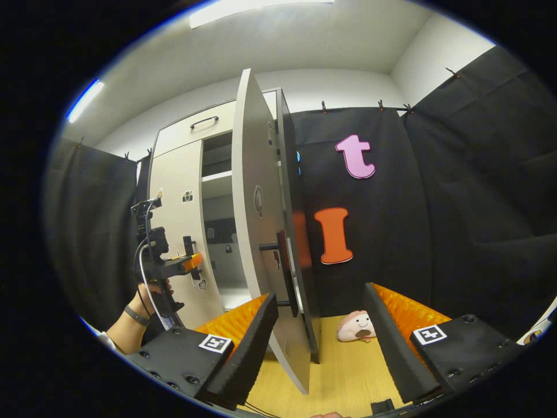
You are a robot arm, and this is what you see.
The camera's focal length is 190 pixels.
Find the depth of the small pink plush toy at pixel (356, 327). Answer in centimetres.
about 60.1 centimetres
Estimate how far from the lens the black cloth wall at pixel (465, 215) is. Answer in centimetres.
about 52.3 centimetres
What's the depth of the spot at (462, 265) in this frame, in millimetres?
about 514 millimetres
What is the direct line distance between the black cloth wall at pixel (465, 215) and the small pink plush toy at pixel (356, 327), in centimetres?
about 77.8 centimetres
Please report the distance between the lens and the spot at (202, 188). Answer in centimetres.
about 63.6 centimetres
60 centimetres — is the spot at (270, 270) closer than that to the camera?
yep
